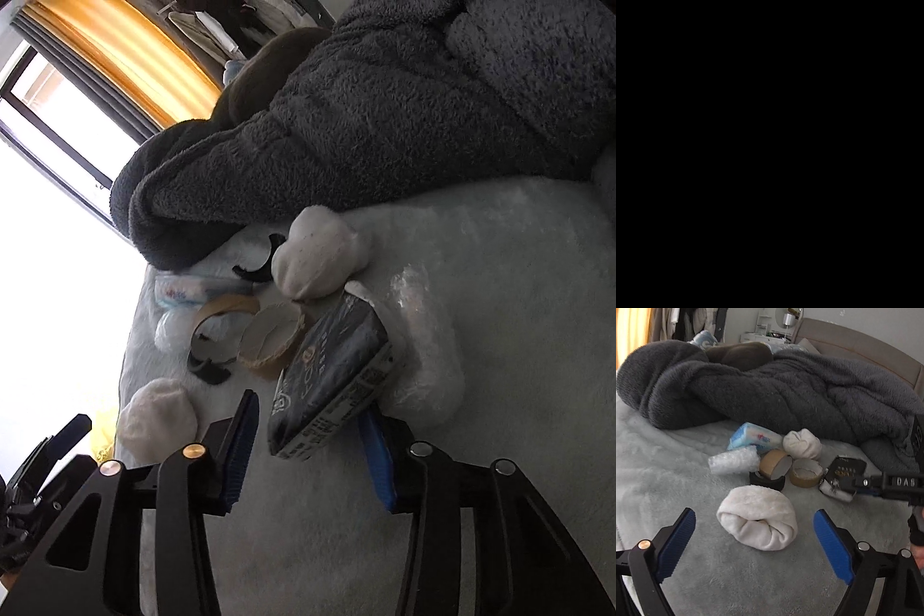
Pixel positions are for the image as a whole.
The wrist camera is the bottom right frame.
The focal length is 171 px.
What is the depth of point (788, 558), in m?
0.147
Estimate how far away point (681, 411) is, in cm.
28.0
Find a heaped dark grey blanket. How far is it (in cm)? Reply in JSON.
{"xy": [768, 391], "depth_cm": 31.3}
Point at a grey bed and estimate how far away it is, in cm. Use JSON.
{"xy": [649, 480], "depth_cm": 18.9}
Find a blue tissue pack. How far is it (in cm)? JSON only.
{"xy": [752, 438], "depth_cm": 21.1}
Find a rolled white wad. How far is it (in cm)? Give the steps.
Position in the image: (757, 524)
Opposite edges: (720, 504), (798, 530)
Apparent size = √((798 − 720)² + (530 − 504)²) = 82 px
Physical size ≈ 7.5 cm
Depth = focal length × physical size ÷ apparent size = 171 × 7.5 ÷ 82 = 15.6 cm
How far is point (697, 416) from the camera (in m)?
0.313
